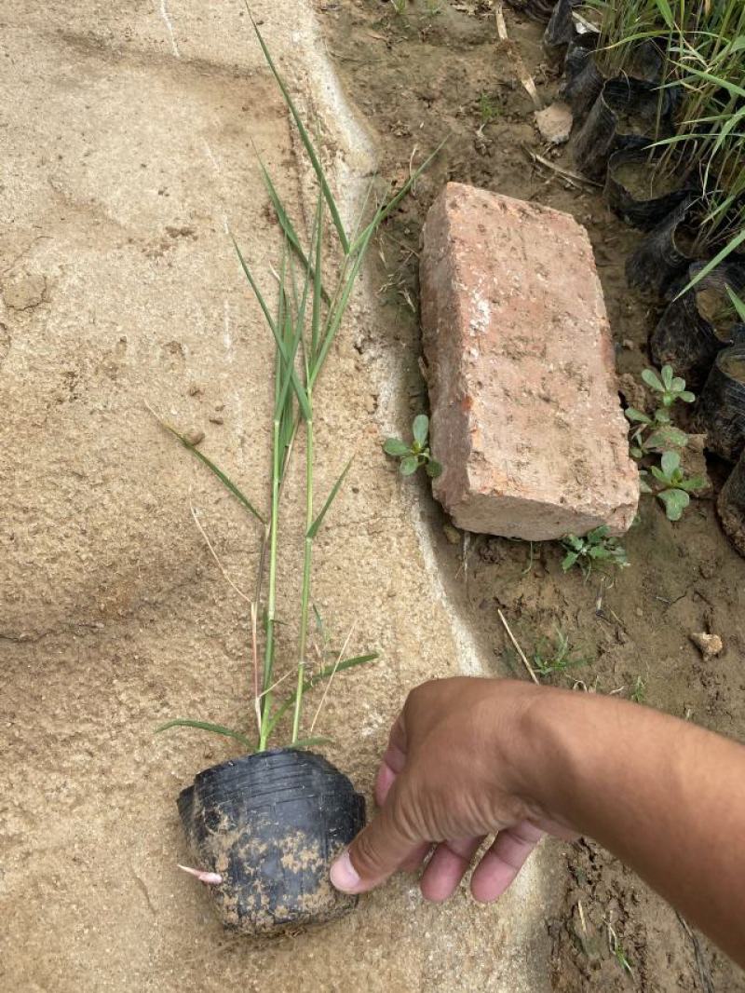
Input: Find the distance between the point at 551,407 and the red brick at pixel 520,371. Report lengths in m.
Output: About 0.029 metres
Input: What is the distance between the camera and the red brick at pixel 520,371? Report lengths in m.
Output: About 0.712 metres
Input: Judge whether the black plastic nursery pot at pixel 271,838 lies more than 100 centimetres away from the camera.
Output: Nope
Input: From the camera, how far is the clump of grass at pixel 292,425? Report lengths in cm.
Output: About 70.1 centimetres
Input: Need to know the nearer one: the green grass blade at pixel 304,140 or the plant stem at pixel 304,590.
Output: The plant stem
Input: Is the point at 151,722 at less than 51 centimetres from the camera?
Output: Nope
